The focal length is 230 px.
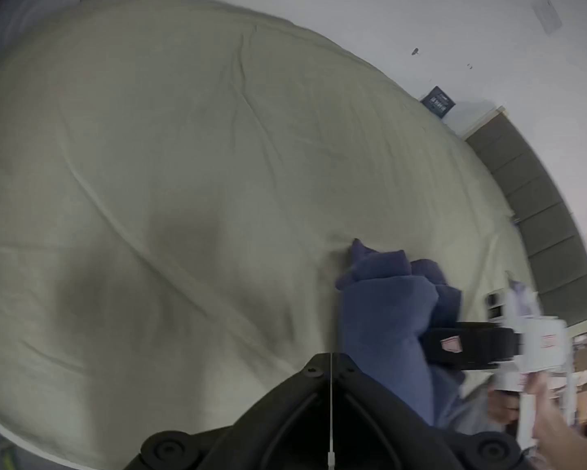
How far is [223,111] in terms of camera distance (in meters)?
0.238

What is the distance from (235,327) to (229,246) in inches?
2.37

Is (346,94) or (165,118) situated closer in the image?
(165,118)

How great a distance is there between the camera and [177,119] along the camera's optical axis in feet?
0.679

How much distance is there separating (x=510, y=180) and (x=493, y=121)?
409 millimetres

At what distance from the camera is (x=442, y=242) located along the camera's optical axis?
1.065 ft

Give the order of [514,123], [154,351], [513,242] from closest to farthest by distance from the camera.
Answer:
[154,351] → [513,242] → [514,123]

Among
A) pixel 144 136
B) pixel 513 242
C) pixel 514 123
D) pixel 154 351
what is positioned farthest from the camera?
pixel 514 123

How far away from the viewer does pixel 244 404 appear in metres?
0.126

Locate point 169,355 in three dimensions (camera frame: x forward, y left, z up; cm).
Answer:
(12.2, 8.2, -7.3)

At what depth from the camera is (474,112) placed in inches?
36.85

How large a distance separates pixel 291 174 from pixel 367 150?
16.5 cm

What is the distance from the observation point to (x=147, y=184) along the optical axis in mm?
166

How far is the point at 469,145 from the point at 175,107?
137.8cm

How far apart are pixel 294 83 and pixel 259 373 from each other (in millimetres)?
406

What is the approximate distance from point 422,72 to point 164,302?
1293 mm

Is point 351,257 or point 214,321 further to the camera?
point 351,257

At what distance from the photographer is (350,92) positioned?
17.17 inches

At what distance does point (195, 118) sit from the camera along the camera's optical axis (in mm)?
218

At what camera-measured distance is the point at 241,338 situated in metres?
0.146

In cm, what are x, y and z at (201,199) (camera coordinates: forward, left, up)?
(18.1, 7.6, 3.0)

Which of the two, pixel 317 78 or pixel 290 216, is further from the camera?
pixel 317 78

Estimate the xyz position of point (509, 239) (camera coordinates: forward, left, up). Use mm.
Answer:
(583, -769, 3)
